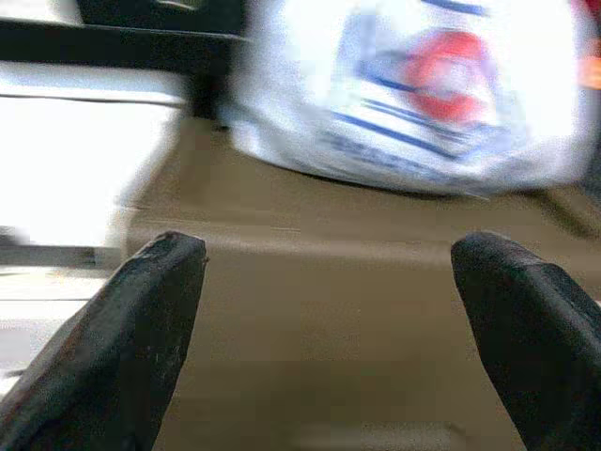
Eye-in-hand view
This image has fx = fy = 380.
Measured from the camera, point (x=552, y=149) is thirty-one centimetres away.
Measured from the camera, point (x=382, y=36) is twenty-six centimetres away.
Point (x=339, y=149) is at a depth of twenty-nine centimetres.
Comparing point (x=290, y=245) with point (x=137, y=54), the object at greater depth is point (x=137, y=54).
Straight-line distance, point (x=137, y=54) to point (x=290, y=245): twenty centimetres.
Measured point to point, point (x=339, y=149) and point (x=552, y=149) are eighteen centimetres apart.
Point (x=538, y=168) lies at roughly thirty-two centimetres from the camera.
